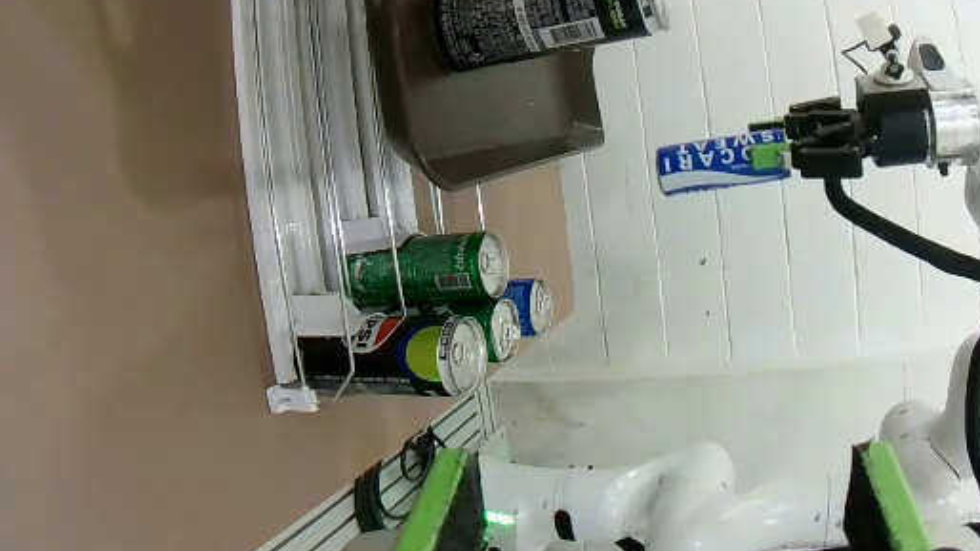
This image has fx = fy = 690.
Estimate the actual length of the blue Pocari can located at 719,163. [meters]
0.127m
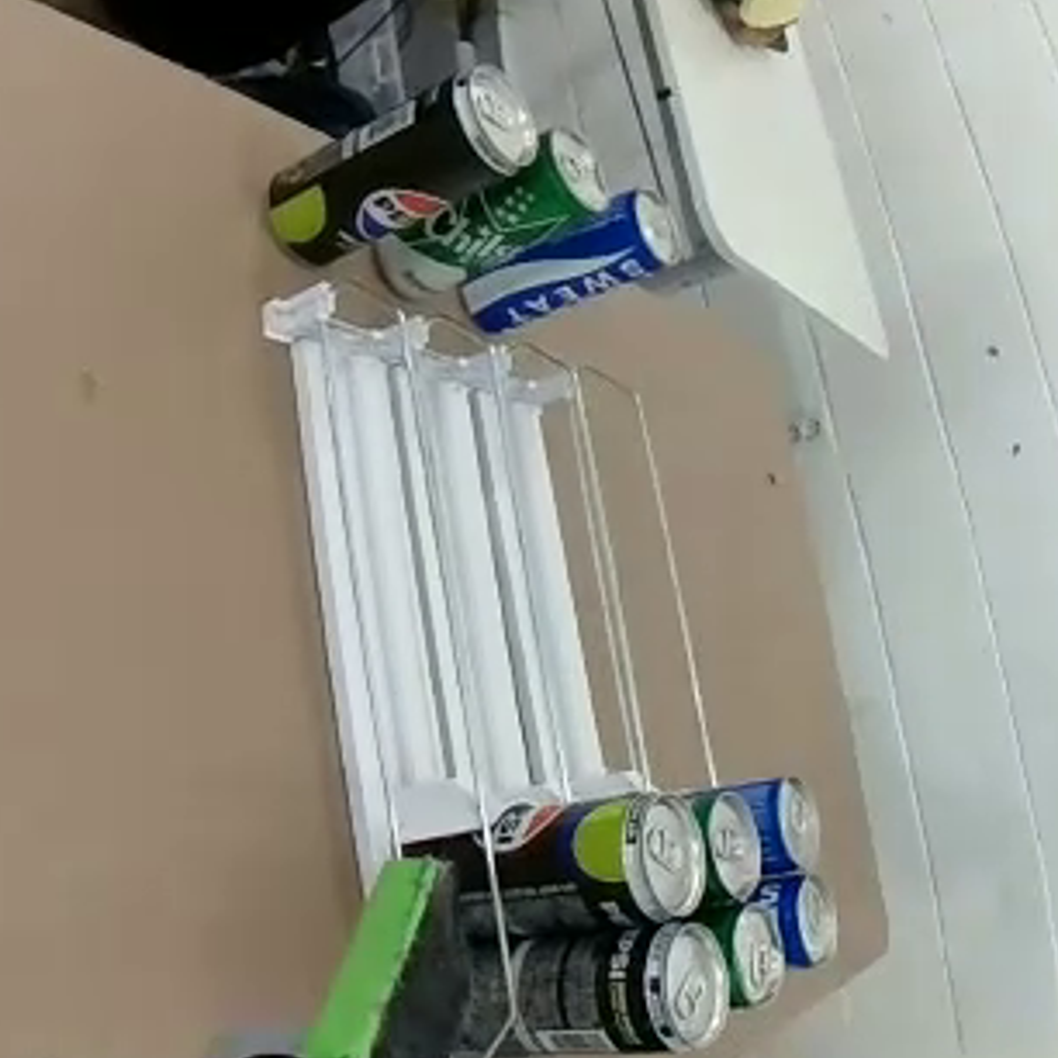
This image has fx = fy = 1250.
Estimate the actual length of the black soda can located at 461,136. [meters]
0.142m
